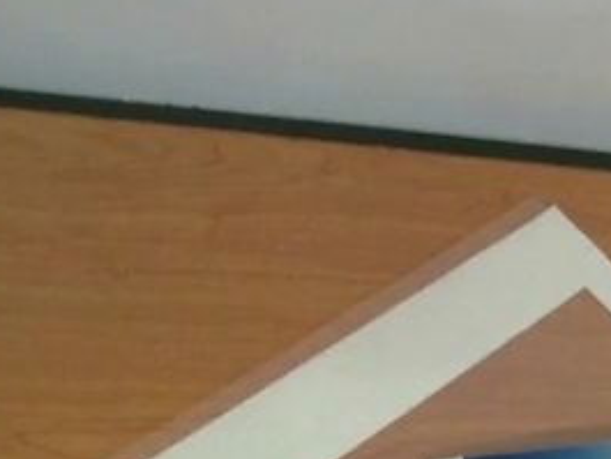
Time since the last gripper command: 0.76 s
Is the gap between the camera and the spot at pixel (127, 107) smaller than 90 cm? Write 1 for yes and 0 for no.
1

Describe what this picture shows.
A close view of a brown wooden surface with a dark edge, a white angled strip lying on it, a bit of something blue at the bottom right, and a plain pale area beyond.

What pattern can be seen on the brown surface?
Wood grain

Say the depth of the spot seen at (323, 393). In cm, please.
I'd say 43.0 cm.

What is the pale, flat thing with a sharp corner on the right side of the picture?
It looks like a flat white strip or border that bends at a corner, though it's unclear what it belongs to.

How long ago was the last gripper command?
0.76 s

